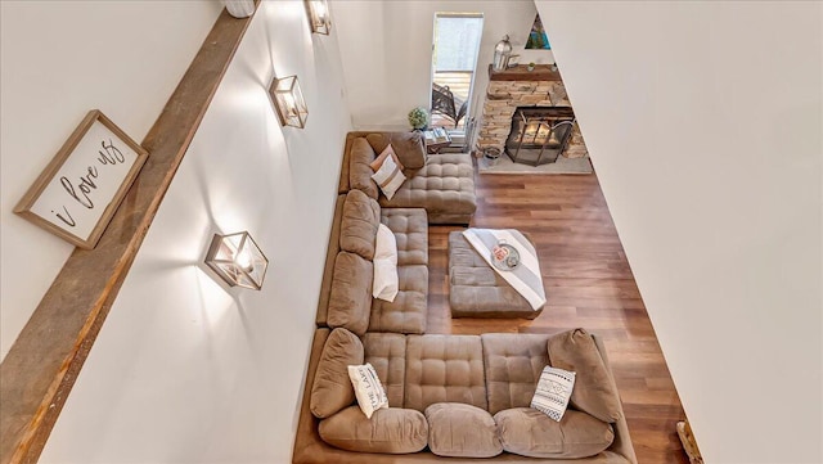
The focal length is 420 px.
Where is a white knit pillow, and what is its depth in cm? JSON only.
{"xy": [385, 265], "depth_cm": 337.8}
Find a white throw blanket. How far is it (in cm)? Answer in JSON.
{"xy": [521, 271], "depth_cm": 349.3}
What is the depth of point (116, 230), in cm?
130.7
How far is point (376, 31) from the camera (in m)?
3.940
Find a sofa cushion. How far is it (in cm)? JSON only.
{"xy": [552, 433], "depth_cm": 253.8}
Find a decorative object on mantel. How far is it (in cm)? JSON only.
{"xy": [84, 181], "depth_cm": 125.5}
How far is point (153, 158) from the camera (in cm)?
145.4
